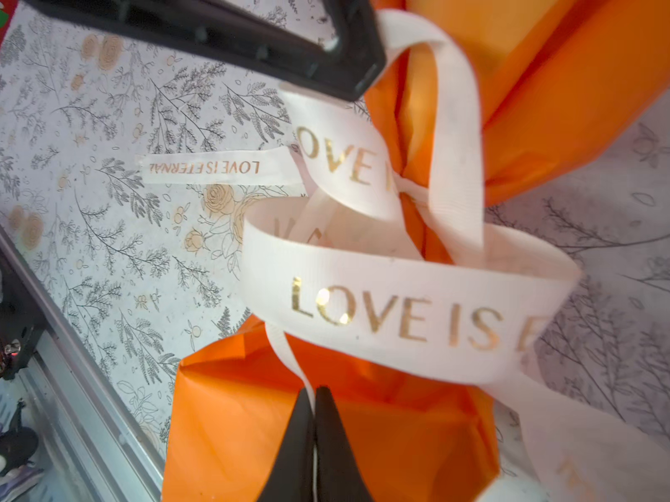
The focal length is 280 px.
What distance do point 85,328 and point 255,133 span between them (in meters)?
0.23

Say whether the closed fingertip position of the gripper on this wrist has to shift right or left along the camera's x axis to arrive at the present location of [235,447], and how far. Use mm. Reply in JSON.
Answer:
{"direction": "left", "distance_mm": 31}

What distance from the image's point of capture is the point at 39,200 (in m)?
0.29

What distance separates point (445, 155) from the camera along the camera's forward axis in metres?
0.08

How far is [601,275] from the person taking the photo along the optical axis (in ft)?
0.47

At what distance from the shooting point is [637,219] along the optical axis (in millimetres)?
140

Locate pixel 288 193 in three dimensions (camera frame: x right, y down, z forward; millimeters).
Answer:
(-33, -38, 195)

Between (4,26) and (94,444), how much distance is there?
0.59 m

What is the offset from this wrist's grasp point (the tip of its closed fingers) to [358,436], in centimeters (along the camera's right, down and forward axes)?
(1.7, 1.7, 1.3)

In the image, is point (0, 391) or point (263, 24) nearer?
point (263, 24)

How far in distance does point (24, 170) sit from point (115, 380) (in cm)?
27.5

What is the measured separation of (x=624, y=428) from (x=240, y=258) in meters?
0.22

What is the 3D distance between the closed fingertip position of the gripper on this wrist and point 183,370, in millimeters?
60

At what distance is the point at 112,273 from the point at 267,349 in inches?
8.09

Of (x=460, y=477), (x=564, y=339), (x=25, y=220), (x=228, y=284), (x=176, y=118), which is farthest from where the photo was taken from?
(x=25, y=220)

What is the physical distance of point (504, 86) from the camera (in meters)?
0.09

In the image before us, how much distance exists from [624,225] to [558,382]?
0.07 metres

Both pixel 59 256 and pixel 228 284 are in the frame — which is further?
pixel 59 256

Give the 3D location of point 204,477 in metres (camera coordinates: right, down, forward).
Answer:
(-0.053, 0.085, 0.112)

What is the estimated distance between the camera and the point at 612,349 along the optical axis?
139 millimetres

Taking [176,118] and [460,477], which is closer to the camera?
[460,477]

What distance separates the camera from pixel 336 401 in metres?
0.11

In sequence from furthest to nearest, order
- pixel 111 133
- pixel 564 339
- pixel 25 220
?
1. pixel 25 220
2. pixel 111 133
3. pixel 564 339

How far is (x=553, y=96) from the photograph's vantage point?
9.1cm

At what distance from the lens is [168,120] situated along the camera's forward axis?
0.24 m

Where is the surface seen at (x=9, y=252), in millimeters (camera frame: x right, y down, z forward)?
(-375, 2, 296)

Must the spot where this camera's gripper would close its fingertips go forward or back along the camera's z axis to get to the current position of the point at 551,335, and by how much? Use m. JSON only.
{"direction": "forward", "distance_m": 0.050}
